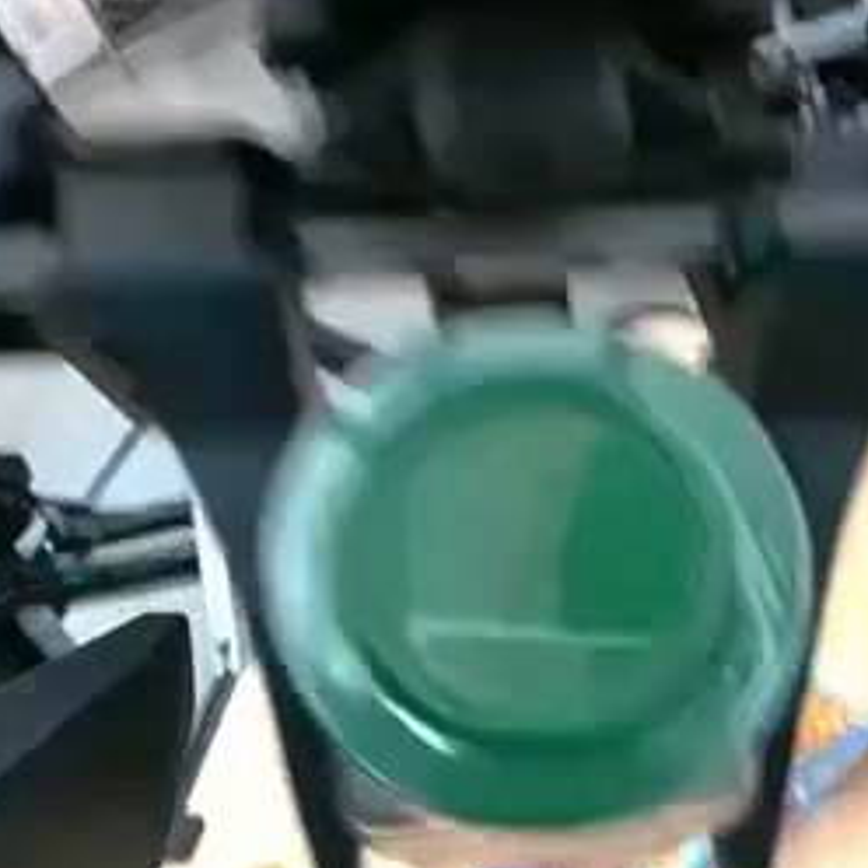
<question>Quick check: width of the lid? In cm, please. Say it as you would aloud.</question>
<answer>Five centimetres</answer>
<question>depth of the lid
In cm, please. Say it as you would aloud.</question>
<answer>Ten centimetres</answer>
